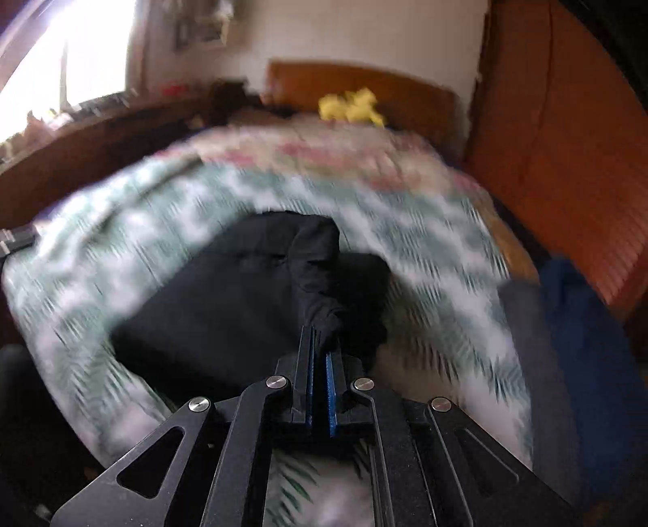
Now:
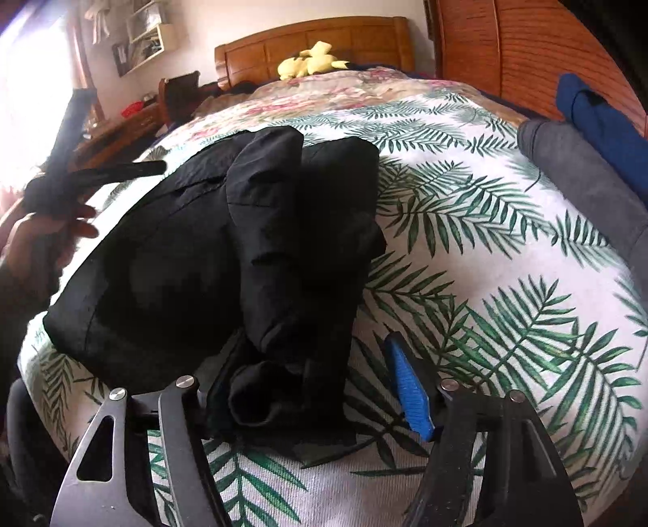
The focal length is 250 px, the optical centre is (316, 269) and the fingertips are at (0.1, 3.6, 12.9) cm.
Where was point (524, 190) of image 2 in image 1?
[485, 332]
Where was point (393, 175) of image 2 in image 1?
[397, 292]
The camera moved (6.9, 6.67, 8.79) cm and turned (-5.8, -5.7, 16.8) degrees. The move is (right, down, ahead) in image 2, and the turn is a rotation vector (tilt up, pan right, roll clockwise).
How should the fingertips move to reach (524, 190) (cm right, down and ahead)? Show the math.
Same point in image 1: (485, 332)
Lens distortion: too large to triangulate
Depth by eye ≈ 18.0 cm
Right of the camera ≈ 21.3 cm
Down from the camera ≈ -8.0 cm
From the fingertips = (right, down, depth) - fingertips = (21.3, -8.0, 18.0) - (0.1, 3.6, 12.9) = (21.2, -11.6, 5.1) cm
Between the fingers? no
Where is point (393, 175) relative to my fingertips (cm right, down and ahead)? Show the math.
Same point in image 1: (397, 292)
Lens distortion: too large to triangulate
Depth by eye ≈ 26.3 cm
Right of the camera ≈ 8.8 cm
Down from the camera ≈ -10.8 cm
From the fingertips = (right, down, depth) - fingertips = (8.8, -10.8, 26.3) - (0.1, 3.6, 12.9) = (8.7, -14.4, 13.4) cm
Between the fingers? no
